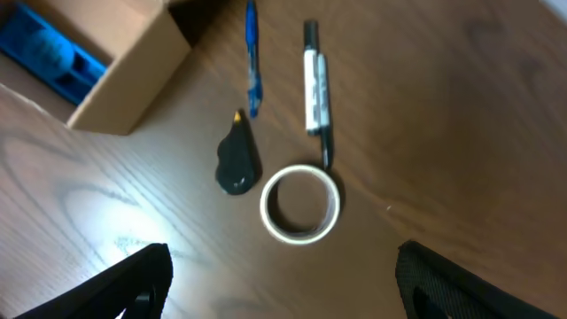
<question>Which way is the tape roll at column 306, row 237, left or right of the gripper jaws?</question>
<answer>Right</answer>
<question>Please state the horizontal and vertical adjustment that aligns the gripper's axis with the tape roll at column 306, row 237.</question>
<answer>Right 0.028 meters and down 0.149 meters</answer>
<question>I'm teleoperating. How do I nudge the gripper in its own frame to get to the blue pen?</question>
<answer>Left 0.034 meters, up 0.010 meters and forward 0.282 meters</answer>
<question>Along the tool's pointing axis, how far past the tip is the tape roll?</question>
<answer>0.191 meters</answer>
